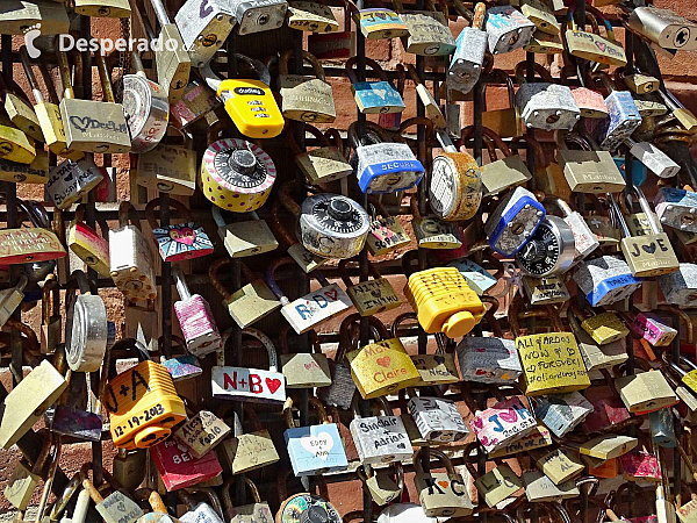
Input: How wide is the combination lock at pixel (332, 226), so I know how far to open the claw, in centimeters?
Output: about 4.7 cm
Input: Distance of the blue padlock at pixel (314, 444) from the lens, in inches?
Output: about 34.7 in
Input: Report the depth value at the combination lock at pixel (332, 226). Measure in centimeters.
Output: about 86.4 cm
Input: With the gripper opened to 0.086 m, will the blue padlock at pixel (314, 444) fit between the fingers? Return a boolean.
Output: true
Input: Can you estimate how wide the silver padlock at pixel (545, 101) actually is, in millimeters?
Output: about 40 mm
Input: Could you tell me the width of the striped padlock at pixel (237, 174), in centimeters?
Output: about 5.1 cm
